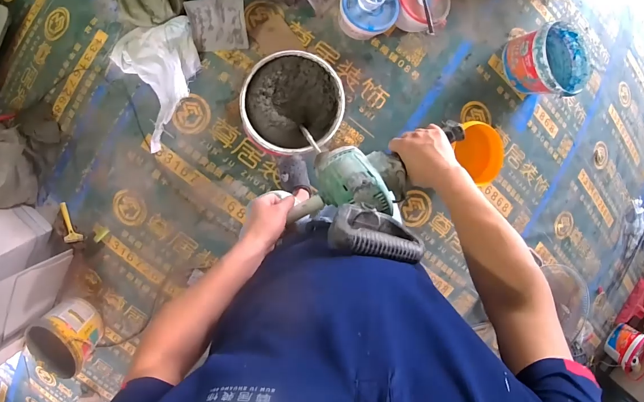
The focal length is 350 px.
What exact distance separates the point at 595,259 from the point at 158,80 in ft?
8.254

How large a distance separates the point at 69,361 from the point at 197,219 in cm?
87.1

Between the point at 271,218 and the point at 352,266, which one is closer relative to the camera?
the point at 352,266

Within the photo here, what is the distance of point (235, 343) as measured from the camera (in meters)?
0.323

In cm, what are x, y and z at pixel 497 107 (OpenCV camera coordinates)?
(80.9, -40.8, 140.8)

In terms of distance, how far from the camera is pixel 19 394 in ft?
4.384

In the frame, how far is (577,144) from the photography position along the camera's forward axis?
1.471 metres

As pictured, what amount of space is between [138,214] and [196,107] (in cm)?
51.4

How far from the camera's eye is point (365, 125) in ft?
4.437

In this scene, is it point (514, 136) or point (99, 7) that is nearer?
point (99, 7)

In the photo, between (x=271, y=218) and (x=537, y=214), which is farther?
(x=537, y=214)

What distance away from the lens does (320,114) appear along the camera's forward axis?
1.066 m

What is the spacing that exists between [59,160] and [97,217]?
33.5 centimetres

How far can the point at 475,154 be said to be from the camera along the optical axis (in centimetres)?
130.5

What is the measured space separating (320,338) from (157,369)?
22.1 centimetres

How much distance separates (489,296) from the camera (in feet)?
1.273

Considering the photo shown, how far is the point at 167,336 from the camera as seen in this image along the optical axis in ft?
1.261

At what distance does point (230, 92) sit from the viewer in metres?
1.269

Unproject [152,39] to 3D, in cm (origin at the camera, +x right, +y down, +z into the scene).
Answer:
(-64.1, -61.0, 111.5)

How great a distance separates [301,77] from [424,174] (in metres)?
0.639

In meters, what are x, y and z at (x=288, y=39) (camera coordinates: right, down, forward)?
(-0.124, -0.629, 1.257)

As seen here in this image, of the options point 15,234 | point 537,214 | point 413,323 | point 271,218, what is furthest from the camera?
point 537,214

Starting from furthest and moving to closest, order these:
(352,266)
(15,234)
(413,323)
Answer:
(15,234) → (352,266) → (413,323)
